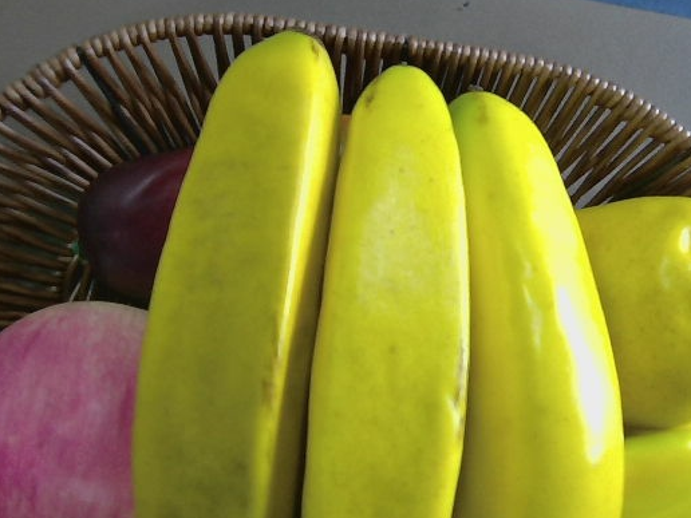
Is the distance from the camera to point (85, 149) greater than the distance to point (249, 331)?
(1) Yes (2) No
1
Checking: how far is point (472, 263) from my camera right now?
(1) 12.4 in (2) 6.4 in
2
Please tell me the depth of point (79, 233) as seen from the camera.
(1) 4.0 in (2) 8.0 in
2
distance from camera to point (486, 106)?
(1) 4.5 in (2) 7.5 in
2
